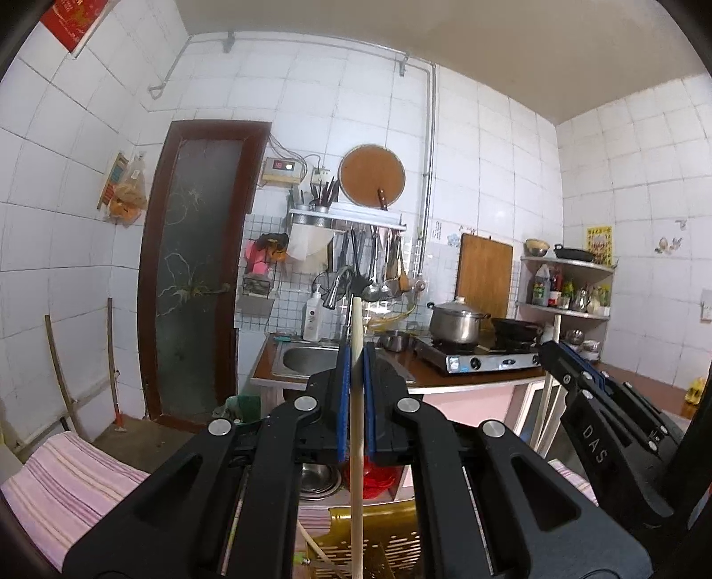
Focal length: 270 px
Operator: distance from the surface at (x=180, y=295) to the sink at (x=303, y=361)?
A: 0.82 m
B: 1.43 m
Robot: A
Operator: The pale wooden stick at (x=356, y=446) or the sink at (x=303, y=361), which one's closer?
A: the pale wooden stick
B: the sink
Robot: A
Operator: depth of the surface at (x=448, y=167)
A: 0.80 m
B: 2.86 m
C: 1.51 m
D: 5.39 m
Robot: C
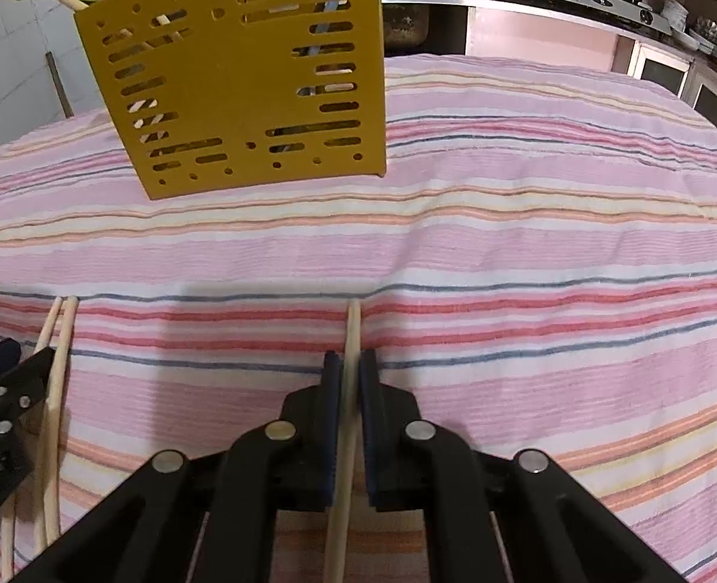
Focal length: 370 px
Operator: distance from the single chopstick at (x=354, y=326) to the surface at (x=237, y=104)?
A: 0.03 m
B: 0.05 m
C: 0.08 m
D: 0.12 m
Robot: D
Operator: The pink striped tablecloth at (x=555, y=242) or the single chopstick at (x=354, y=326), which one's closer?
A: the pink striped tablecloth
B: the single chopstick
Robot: B
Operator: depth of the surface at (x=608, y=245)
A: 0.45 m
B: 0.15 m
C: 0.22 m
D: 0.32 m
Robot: B
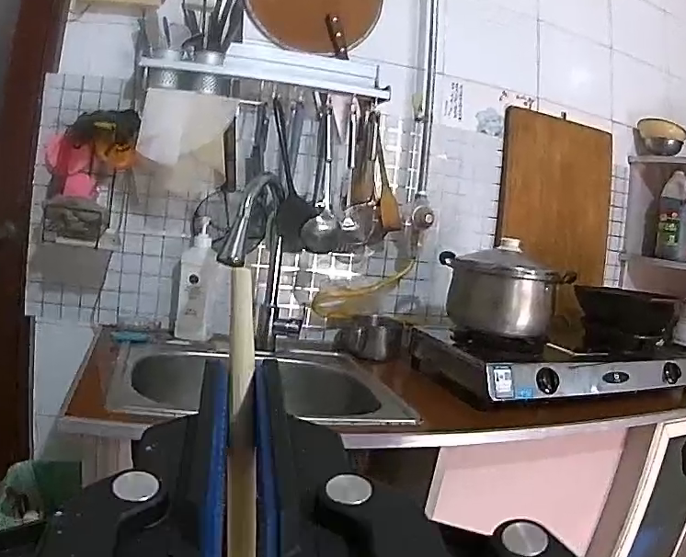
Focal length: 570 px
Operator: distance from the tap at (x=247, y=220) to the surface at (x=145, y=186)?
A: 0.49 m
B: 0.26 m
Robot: B
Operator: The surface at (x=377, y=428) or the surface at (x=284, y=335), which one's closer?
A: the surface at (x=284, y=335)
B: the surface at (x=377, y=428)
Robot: B
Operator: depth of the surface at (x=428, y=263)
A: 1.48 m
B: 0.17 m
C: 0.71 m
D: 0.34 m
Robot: A
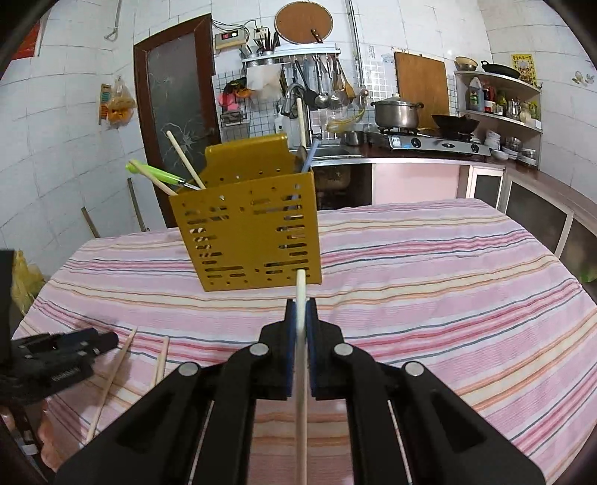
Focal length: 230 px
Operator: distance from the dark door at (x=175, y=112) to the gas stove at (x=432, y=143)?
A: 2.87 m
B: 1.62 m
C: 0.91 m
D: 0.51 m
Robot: B
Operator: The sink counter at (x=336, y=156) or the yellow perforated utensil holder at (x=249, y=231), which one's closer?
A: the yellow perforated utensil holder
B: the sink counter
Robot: A
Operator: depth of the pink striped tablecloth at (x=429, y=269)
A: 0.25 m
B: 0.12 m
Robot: A
